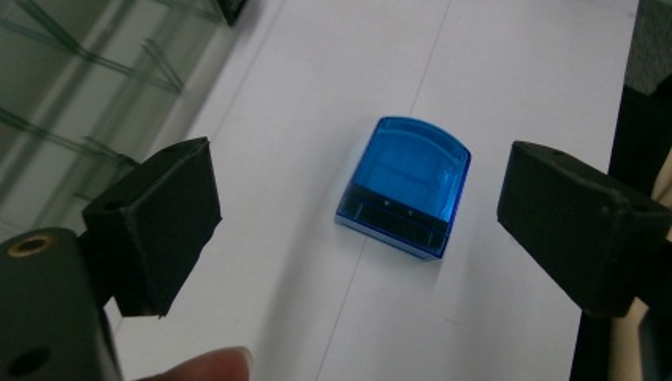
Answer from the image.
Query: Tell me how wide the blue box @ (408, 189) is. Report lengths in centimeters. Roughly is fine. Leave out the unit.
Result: 5
